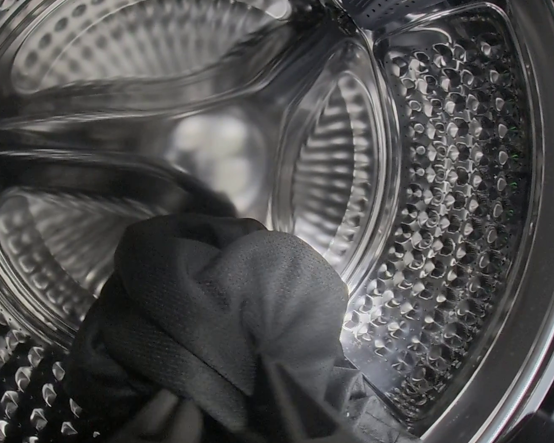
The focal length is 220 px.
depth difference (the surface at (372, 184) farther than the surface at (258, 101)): 14.7 cm
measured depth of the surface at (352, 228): 31.1 cm
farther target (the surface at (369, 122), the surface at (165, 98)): the surface at (369, 122)
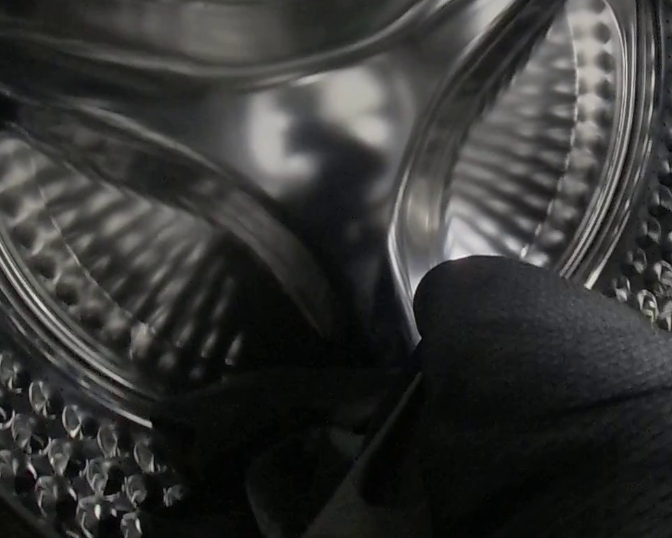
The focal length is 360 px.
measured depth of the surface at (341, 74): 15.3 cm
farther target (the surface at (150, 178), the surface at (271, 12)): the surface at (150, 178)
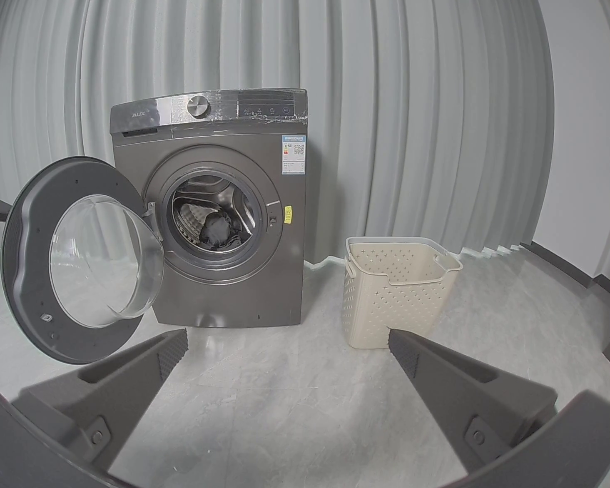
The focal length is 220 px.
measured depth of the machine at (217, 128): 50.0 cm
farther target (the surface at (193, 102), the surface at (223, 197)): the surface at (223, 197)
